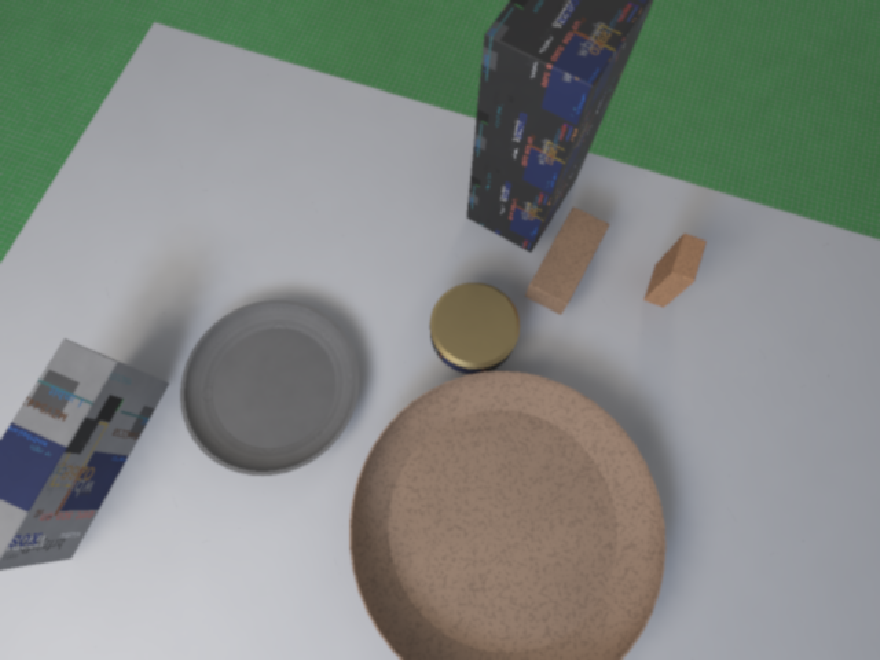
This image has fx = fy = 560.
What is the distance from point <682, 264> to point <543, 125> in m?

0.193

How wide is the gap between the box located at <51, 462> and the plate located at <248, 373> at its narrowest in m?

0.018

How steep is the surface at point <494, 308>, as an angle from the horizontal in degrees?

0

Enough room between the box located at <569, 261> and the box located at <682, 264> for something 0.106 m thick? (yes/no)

no

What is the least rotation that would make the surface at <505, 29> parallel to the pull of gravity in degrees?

90

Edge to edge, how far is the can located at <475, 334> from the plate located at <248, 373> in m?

0.073

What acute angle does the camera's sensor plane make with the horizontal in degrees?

17

